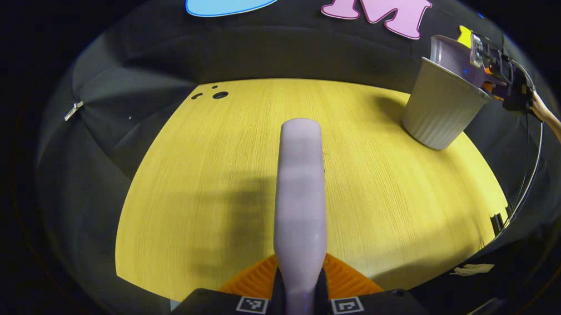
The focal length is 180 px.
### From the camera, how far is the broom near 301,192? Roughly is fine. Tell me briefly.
I'd say 117 mm.

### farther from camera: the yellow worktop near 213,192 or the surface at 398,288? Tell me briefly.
I think the yellow worktop near 213,192.

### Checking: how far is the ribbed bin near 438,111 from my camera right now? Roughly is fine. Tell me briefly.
I'd say 281 mm.

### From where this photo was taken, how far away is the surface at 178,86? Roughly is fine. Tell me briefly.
566 mm from the camera.

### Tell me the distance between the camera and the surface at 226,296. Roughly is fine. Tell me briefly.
The depth is 60 mm.

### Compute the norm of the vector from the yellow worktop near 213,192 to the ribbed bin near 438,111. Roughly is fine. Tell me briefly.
It comes to 521 mm.

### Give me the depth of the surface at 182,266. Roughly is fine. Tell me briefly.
I'd say 195 mm.

